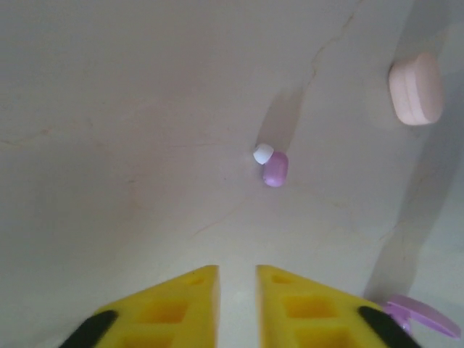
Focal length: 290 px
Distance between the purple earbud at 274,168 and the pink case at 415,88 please A string stretched from the purple earbud at 274,168 to the pink case at 415,88 would measure 6 in.
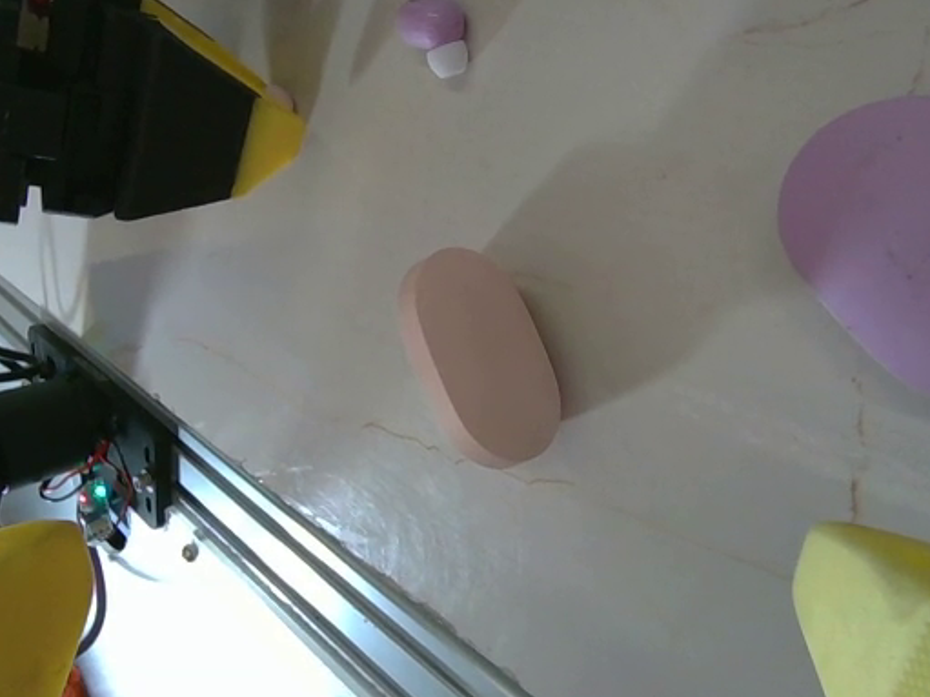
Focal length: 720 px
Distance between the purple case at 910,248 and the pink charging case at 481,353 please A string stretched from the purple case at 910,248 to the pink charging case at 481,353 would measure 4 in.
